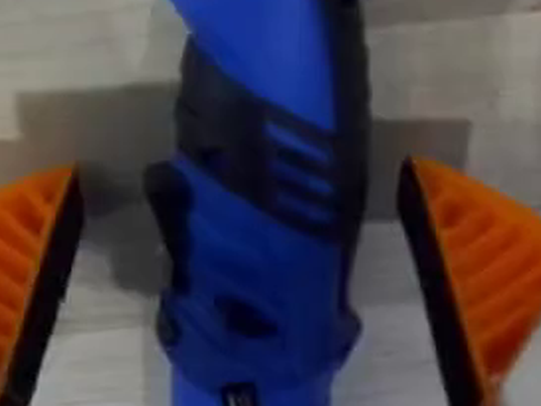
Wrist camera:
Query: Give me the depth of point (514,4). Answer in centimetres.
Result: 18.9 centimetres
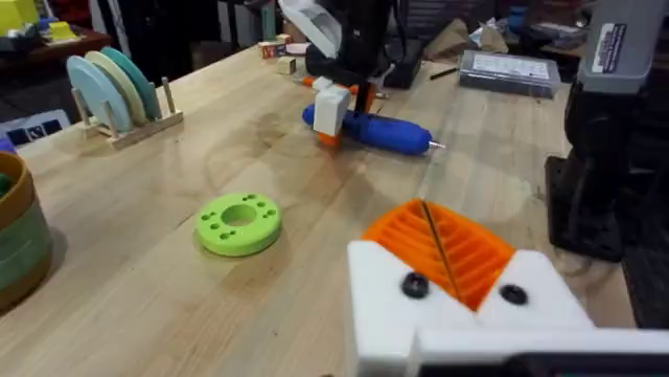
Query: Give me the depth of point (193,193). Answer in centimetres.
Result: 47.0 centimetres
